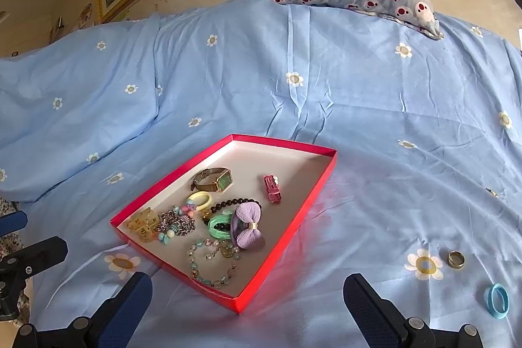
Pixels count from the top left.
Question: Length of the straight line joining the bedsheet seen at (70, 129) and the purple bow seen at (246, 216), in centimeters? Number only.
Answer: 71.7

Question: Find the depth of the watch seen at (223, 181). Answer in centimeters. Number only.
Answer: 33.3

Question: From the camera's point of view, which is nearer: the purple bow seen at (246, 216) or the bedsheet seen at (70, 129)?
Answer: purple bow

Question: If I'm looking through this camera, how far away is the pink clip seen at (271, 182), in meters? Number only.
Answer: 0.319

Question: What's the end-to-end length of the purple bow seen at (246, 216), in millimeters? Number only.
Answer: 47

